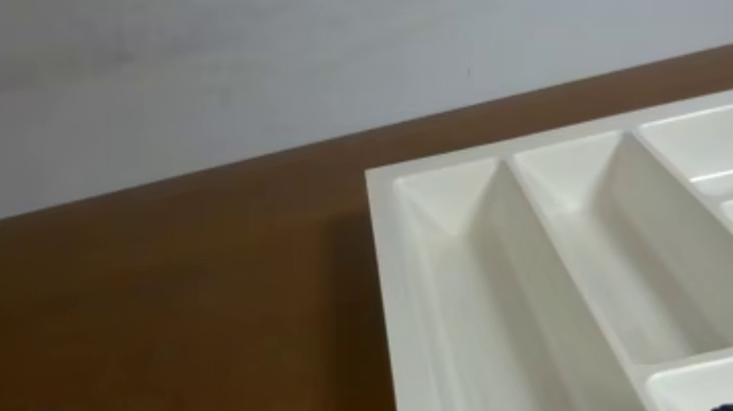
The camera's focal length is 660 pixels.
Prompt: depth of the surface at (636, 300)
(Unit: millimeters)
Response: 350 millimeters

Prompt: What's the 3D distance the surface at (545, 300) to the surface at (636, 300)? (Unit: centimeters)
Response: 5.1 centimeters

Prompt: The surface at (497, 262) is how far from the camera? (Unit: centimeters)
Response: 40.6 centimeters

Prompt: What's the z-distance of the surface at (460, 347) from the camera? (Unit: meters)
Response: 0.350 meters

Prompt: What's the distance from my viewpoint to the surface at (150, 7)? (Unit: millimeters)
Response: 569 millimeters

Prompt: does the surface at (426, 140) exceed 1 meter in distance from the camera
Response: no

